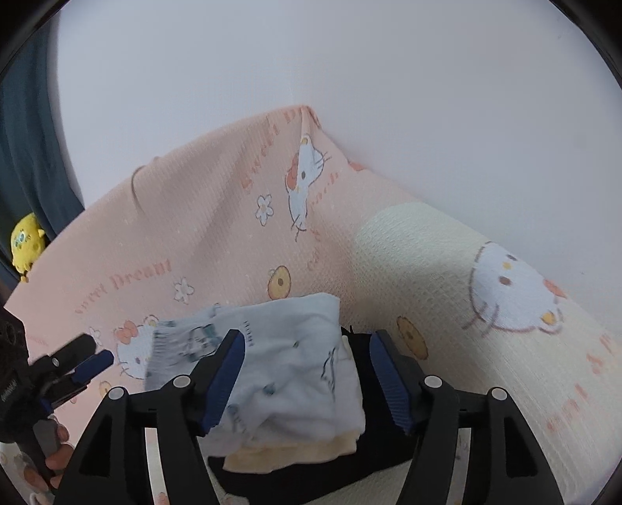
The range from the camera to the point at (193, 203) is 45.7 centimetres.
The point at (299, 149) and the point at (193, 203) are 25.0 centimetres apart.
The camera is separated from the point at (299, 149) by 48.2 centimetres.
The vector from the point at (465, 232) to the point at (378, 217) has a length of 11.6 centimetres.
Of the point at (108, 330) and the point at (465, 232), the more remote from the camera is the point at (108, 330).
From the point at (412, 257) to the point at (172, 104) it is 58.6 centimetres.
